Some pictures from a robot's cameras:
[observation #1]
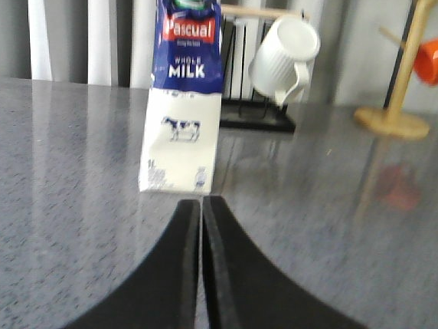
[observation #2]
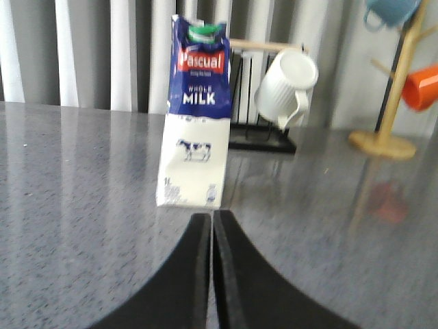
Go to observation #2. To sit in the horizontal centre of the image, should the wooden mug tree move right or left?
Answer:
left
